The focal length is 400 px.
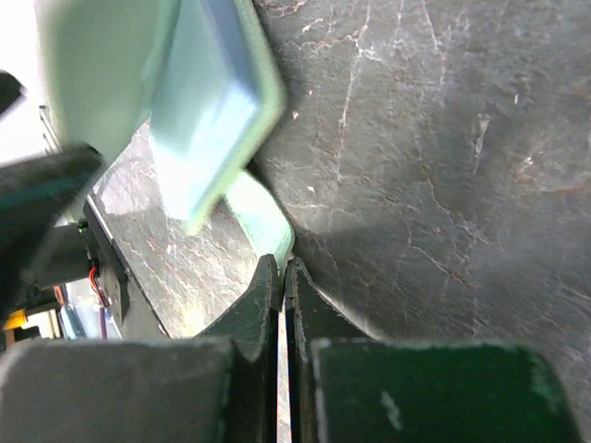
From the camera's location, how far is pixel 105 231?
413 mm

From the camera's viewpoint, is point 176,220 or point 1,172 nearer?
point 1,172

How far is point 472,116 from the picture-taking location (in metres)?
0.089

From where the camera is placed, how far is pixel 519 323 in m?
0.091

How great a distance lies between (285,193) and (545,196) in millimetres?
88

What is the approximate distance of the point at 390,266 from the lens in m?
0.117

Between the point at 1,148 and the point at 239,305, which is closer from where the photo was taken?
the point at 239,305

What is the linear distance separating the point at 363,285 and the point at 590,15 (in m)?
0.086

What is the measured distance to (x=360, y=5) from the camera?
0.106m

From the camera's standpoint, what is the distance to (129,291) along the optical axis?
1.247ft

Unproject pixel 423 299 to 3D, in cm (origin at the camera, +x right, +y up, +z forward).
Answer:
(3.6, -2.2, 11.0)

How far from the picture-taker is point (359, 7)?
4.18 inches

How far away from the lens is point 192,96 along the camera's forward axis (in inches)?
5.93

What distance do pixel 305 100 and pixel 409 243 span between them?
0.058m

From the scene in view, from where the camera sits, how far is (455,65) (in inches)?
3.53

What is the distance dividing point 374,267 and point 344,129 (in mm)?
43

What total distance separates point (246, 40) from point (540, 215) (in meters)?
0.105

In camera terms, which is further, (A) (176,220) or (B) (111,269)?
(B) (111,269)

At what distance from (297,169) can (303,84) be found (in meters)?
0.029

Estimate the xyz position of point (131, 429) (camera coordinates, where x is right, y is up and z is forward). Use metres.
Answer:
(-0.012, -0.016, 0.029)

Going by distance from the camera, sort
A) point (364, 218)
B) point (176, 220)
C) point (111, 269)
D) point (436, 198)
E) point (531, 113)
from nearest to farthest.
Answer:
point (531, 113)
point (436, 198)
point (364, 218)
point (176, 220)
point (111, 269)

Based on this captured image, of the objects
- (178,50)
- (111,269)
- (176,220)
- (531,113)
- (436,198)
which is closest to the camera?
(531,113)

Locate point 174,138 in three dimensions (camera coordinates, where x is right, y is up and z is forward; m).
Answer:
(-0.051, 0.036, 0.167)
